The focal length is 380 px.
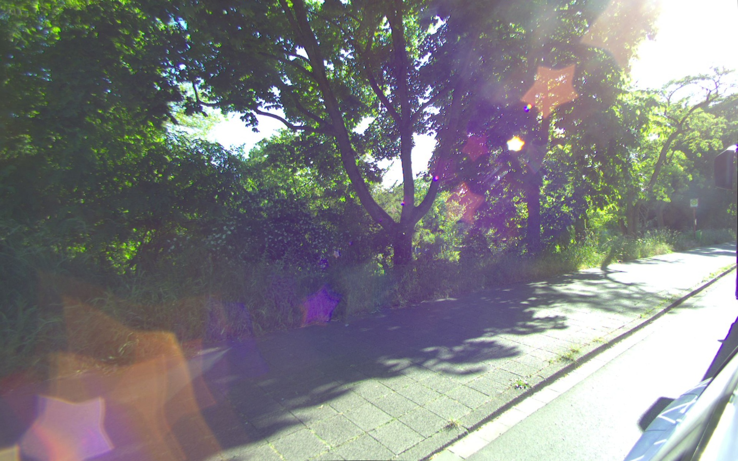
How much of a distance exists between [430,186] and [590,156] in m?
8.31

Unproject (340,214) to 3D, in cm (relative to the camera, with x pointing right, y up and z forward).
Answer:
(-59, 28, 960)

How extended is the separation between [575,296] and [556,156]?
808cm

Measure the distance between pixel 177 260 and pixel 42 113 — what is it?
2.61m

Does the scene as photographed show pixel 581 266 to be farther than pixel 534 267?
Yes

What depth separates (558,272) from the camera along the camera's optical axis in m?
10.1

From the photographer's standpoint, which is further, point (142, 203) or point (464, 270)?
point (464, 270)

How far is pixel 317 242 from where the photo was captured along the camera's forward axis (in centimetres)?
837

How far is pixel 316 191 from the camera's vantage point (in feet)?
62.6

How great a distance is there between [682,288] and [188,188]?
10.6m

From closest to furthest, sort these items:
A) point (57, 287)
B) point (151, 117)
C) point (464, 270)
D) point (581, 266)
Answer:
1. point (57, 287)
2. point (151, 117)
3. point (464, 270)
4. point (581, 266)

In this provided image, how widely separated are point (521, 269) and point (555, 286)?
123 centimetres

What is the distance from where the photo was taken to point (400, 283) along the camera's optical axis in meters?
6.78

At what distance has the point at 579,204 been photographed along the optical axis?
1418 cm

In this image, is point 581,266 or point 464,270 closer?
point 464,270

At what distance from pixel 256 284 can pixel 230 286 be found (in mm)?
422

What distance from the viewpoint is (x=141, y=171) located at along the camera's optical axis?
22.1ft

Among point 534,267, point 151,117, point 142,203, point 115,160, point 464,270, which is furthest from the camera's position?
point 534,267

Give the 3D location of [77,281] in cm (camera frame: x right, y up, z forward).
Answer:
(-347, -64, 461)

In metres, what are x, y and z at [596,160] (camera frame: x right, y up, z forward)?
(8.55, 2.31, 14.03)

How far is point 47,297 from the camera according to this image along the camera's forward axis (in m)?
4.16

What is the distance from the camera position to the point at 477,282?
806 centimetres

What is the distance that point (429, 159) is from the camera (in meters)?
13.6
